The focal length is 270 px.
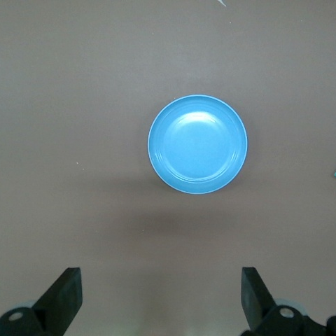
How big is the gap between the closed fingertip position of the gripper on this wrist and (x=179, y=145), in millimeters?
407

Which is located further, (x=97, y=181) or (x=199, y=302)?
(x=199, y=302)

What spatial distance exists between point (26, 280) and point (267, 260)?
552 millimetres

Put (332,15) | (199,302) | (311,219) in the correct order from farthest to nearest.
1. (199,302)
2. (311,219)
3. (332,15)

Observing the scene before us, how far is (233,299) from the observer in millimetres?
617

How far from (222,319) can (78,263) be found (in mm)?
360

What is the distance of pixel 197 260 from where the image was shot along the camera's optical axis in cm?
60.3

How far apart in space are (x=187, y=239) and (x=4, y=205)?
0.406 metres

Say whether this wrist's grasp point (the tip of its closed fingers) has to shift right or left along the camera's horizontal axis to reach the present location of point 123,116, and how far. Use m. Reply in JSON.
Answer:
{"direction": "left", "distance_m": 0.086}

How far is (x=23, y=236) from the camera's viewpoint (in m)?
0.610

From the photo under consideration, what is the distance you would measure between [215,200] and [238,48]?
0.309 metres

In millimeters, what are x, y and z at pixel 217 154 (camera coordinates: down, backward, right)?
(-28, -554, 103)

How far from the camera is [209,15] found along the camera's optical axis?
0.514m

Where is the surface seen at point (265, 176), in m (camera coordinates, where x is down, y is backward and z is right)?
(0.017, -0.565, 0.207)

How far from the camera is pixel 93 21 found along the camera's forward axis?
1.722 ft

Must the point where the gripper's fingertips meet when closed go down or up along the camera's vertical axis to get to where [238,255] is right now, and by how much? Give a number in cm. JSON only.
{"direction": "down", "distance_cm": 13.3}

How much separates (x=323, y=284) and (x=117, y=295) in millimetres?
477

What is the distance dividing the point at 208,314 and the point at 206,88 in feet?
1.669

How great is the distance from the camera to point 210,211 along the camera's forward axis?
583 millimetres

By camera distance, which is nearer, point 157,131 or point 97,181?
point 157,131

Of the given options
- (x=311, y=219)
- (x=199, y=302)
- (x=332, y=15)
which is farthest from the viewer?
(x=199, y=302)

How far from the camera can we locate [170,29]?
0.521 meters

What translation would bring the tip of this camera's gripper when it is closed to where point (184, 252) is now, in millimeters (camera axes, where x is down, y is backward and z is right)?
(124, -437, 40)

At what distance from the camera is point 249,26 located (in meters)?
0.514

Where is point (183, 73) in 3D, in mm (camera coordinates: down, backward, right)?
(-187, -535, 31)

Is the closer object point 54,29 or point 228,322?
point 54,29

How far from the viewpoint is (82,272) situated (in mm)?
619
